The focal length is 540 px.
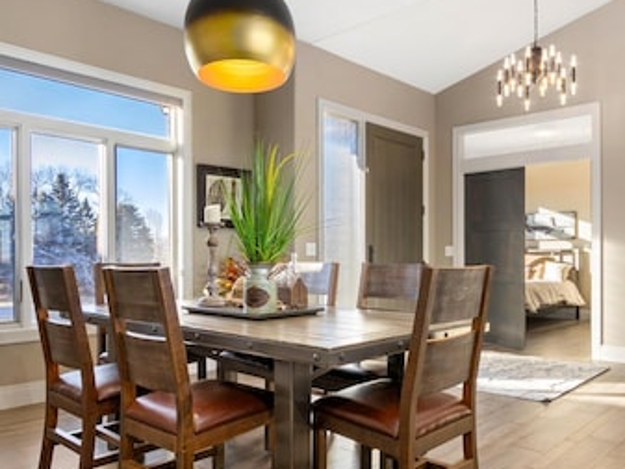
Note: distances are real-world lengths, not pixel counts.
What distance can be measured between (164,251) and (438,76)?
3.55 metres

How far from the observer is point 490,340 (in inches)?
240

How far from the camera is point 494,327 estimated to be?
5953 millimetres

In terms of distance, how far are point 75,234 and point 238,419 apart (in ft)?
9.10

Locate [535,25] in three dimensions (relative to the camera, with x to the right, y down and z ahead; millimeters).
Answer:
(2248, -2101, 5325)

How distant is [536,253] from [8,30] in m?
7.64

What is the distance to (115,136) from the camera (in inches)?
173

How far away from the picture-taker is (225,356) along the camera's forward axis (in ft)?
7.93

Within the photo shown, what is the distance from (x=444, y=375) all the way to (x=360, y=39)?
3964 mm

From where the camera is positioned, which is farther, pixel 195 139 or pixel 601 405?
pixel 195 139

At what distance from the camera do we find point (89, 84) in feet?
13.9

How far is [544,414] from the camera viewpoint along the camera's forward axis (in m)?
3.36

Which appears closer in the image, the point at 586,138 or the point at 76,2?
the point at 76,2

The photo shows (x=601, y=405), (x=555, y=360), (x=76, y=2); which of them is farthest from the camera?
(x=555, y=360)

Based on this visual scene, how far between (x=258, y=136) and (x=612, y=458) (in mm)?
3893

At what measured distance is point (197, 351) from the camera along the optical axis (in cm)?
271

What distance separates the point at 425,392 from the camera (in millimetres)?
1831

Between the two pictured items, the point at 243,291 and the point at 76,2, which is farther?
the point at 76,2

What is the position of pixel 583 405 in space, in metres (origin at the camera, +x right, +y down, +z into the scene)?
(1.87, 1.18, 3.54)

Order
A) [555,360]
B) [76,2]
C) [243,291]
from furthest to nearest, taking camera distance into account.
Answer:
[555,360], [76,2], [243,291]

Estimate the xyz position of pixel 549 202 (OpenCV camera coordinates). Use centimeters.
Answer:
(409, -54, 898)

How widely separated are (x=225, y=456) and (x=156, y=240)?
7.52 feet

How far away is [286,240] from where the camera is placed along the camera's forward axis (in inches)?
96.9
